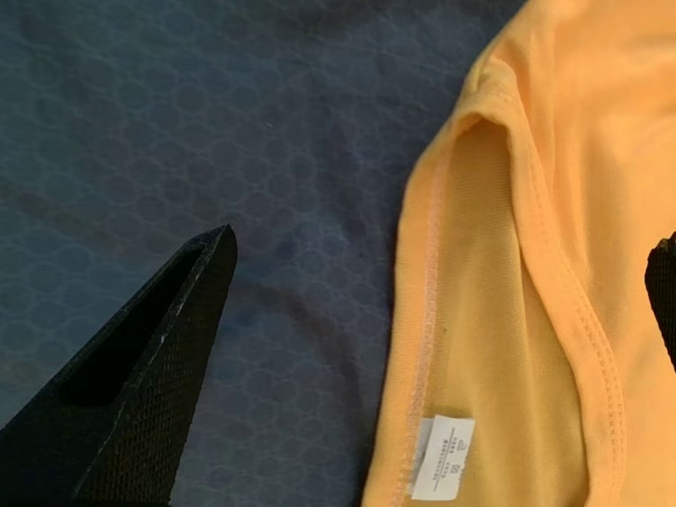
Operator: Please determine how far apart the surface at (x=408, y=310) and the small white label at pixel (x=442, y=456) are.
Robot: 0.040m
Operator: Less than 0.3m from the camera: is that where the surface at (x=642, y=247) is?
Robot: Yep
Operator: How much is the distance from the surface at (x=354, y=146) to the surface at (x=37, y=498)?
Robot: 0.115m
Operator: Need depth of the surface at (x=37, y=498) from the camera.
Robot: 0.064m
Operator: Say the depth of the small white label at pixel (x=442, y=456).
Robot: 0.141m
